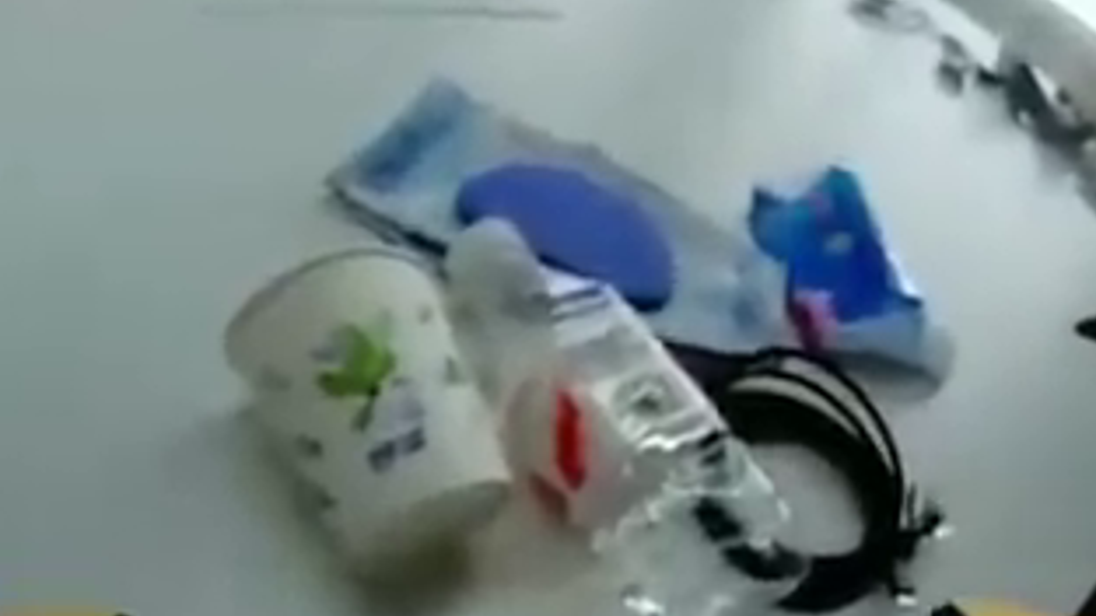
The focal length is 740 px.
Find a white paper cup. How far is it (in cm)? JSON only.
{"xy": [341, 351], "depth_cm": 20.4}
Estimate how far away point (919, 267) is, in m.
0.46
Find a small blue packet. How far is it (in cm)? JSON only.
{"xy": [852, 302], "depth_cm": 36.7}
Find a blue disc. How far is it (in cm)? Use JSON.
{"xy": [583, 222], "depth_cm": 36.1}
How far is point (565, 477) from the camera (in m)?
0.23
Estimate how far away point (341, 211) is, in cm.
33.9
